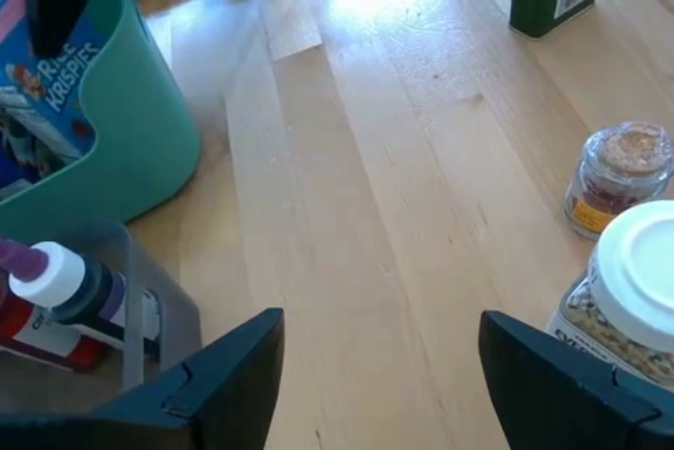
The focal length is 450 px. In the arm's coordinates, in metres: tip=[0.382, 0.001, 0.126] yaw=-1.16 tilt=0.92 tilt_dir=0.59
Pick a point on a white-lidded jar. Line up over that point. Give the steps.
White-lidded jar: pixel (665, 290)
Where the gripper would land: (424, 426)
Offset right in the image ≈ 0.077 m
Offset up in the image ≈ 0.013 m
Image right, in the arm's axes = (cos(yaw), sin(yaw)) = (cos(-1.16), sin(-1.16)) = (0.399, -0.917)
Image up, in the arm's axes = (-sin(yaw), cos(yaw)) = (0.917, 0.399)
Move = offset right × image right + offset up × image up = 0.077 × (0.399, -0.917) + 0.013 × (0.917, 0.399) = (0.043, -0.065) m
Target = tip + move = (0.382, 0.001) + (0.043, -0.065) = (0.425, -0.064) m
Distance to move = √(0.043² + (-0.065)²) = 0.078 m
Already lined up (within 0.02 m)? 0.078 ≥ 0.02, so no
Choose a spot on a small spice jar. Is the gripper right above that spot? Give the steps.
Small spice jar: pixel (617, 170)
Where the gripper would land: (424, 426)
Offset right in the image ≈ 0.102 m
Offset up in the image ≈ 0.095 m
Image right, in the arm's axes = (cos(yaw), sin(yaw)) = (cos(-1.16), sin(-1.16)) = (0.399, -0.917)
Image up, in the arm's axes = (-sin(yaw), cos(yaw)) = (0.917, 0.399)
Move = offset right × image right + offset up × image up = 0.102 × (0.399, -0.917) + 0.095 × (0.917, 0.399) = (0.128, -0.056) m
Target = tip + move = (0.382, 0.001) + (0.128, -0.056) = (0.510, -0.055) m
Distance to move = √(0.128² + (-0.056)²) = 0.140 m
Lined up (within 0.02 m)? 0.140 ≥ 0.02, so no
